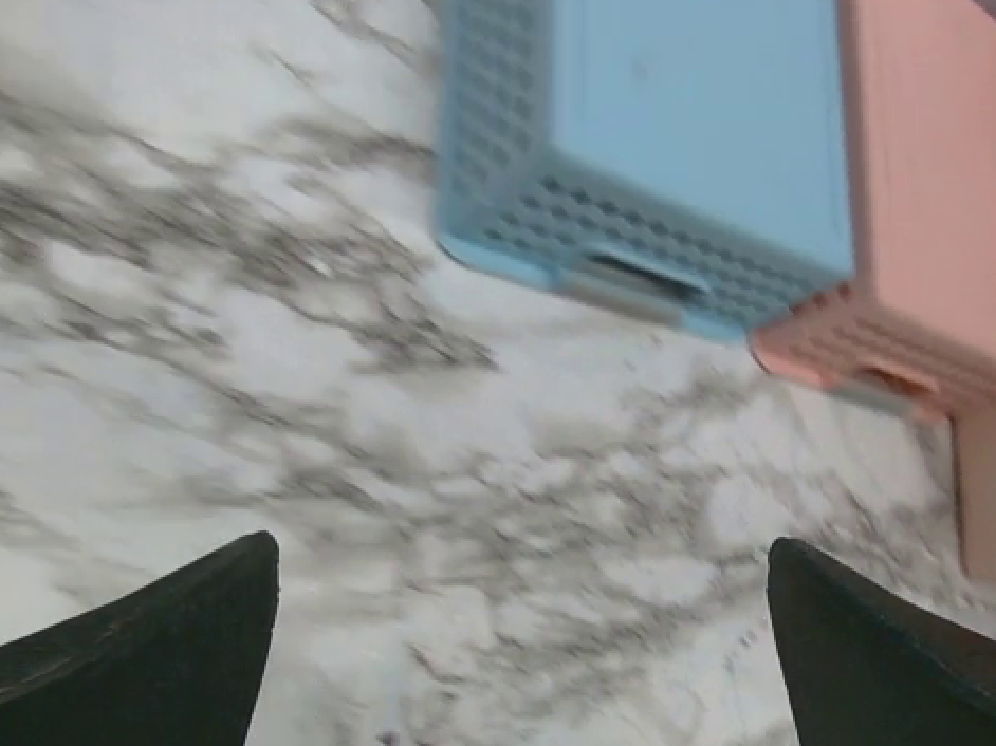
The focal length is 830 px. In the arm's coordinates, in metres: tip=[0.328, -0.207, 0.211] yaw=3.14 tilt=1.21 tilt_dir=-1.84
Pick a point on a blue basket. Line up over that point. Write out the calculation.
Blue basket: at (643, 161)
Spot straight below the gripper: (238, 610)
Gap right in the picture: about 0.125 m
Gap up in the picture: about 0.185 m
Picture right, in the arm's axes = (cos(yaw), sin(yaw)) = (cos(3.14), sin(3.14)) = (-1.000, 0.002)
Picture up, in the arm's axes = (-sin(yaw), cos(yaw)) = (-0.002, -1.000)
Move = gap right * picture right + gap up * picture up = 0.125 * (-1.000, 0.002) + 0.185 * (-0.002, -1.000) = (-0.125, -0.185) m
Goal = tip + move = (0.328, -0.207) + (-0.125, -0.185) = (0.203, -0.392) m
Distance to move = sqrt((-0.125)^2 + (-0.185)^2) = 0.223 m
Already lined up (within 0.02 m)? 0.223 >= 0.02, so no
